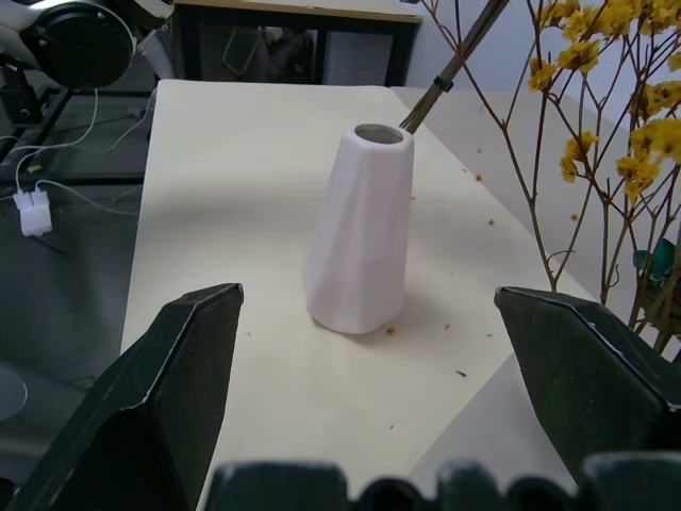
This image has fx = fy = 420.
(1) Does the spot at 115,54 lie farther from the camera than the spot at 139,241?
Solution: No.
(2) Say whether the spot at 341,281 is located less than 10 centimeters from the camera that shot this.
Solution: No.
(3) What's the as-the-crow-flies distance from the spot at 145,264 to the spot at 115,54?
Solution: 15.9 centimeters.
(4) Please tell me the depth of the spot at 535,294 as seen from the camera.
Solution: 8.9 centimeters.
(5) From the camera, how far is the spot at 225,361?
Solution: 9.0 centimeters.
